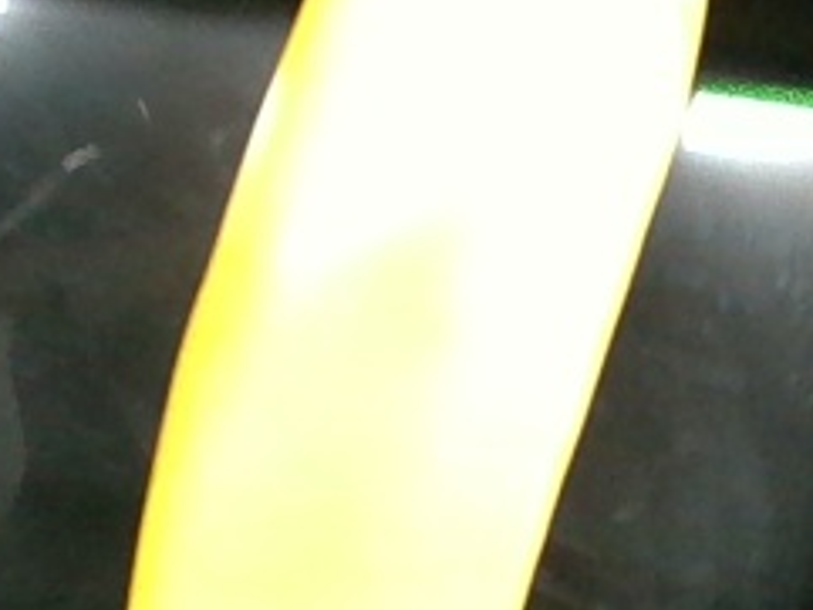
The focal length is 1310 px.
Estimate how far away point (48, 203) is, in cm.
26.1
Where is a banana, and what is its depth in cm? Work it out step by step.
Position in the image: (463, 139)
Opposite edges: (184, 347), (575, 438)
Apparent span = √((575 - 184)² + (438 - 347)²) = 401 px
Real span ≈ 3.4 cm
Distance from the camera = focal length · real span / apparent span = 1310 · 3.4 / 401 = 11.1 cm
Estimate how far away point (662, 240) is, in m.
0.260
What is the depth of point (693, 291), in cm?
26.1
